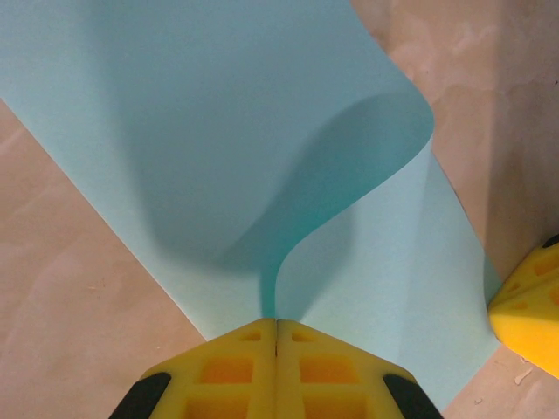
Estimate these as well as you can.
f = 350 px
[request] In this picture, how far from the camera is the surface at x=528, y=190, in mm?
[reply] about 139 mm
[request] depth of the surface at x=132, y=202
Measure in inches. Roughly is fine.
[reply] about 4 in
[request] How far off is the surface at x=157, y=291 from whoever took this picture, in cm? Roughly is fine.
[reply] about 9 cm
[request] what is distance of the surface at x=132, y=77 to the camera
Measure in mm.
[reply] about 89 mm
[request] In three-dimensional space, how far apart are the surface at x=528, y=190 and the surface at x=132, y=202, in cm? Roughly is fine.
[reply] about 15 cm
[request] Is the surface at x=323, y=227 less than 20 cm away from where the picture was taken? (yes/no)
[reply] yes
